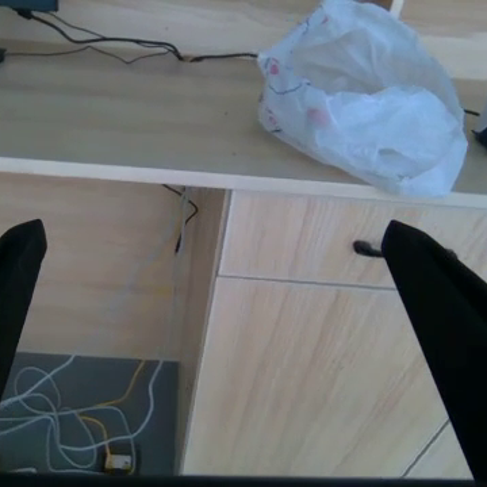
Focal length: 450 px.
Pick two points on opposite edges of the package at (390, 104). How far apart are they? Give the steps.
Real span ~ 23.9 cm
Opposite edges: (274, 46), (465, 142)
Apparent span = sqrt((465 - 274)**2 + (142 - 46)**2) = 214 px
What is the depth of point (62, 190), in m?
1.05
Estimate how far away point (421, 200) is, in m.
0.51
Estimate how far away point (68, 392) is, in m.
1.34
